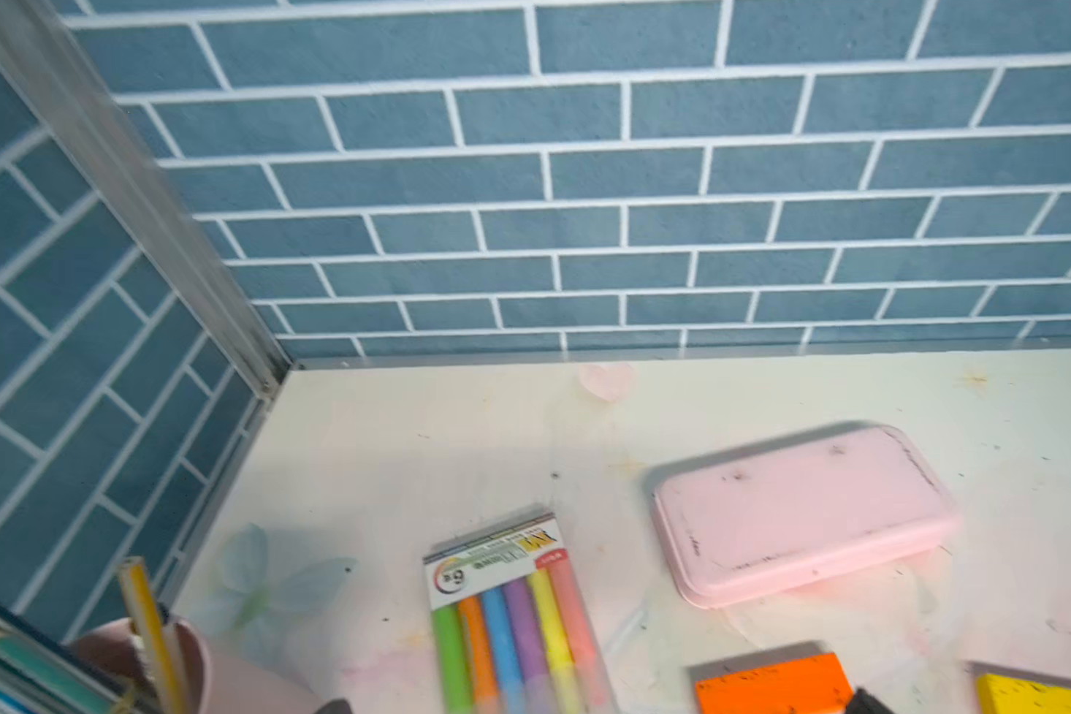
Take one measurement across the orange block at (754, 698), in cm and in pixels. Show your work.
True size ≈ 8.8 cm
Edges: (702, 711), (846, 678)
Size in pixels = √((846 - 702)² + (711 - 678)²) = 148 px
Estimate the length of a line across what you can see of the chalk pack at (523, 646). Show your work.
True size ≈ 9.6 cm
Edges: (439, 673), (589, 625)
Size in pixels = √((589 - 439)² + (673 - 625)²) = 157 px
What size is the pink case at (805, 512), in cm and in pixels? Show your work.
True size ≈ 20.1 cm
Edges: (665, 549), (938, 479)
Size in pixels = √((938 - 665)² + (549 - 479)²) = 282 px
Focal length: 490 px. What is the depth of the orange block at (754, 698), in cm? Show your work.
Depth = focal length · true size / size in pixels = 490 · 8.8 / 148 = 29.1 cm
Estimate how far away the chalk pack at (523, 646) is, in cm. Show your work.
Depth = focal length · true size / size in pixels = 490 · 9.6 / 157 = 30.0 cm
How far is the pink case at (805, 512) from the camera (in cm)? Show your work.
Depth = focal length · true size / size in pixels = 490 · 20.1 / 282 = 34.9 cm
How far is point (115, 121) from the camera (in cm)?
35.7
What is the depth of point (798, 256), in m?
0.434
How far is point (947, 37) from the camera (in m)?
0.311
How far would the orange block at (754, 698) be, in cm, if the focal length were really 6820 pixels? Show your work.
Depth = focal length · true size / size in pixels = 6820 · 8.8 / 148 = 405.5 cm
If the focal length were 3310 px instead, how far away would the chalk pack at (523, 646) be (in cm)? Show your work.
Depth = focal length · true size / size in pixels = 3310 · 9.6 / 157 = 202.4 cm
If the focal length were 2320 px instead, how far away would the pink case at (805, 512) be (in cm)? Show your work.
Depth = focal length · true size / size in pixels = 2320 · 20.1 / 282 = 165.4 cm
